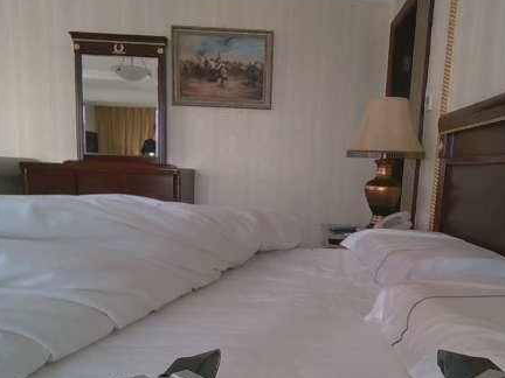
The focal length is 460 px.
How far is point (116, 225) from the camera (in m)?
0.92
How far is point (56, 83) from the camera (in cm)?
364.8
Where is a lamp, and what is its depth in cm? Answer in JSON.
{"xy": [387, 139], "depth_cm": 243.6}
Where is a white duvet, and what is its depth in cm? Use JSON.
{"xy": [45, 274], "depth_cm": 74.0}
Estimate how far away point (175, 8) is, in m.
3.58
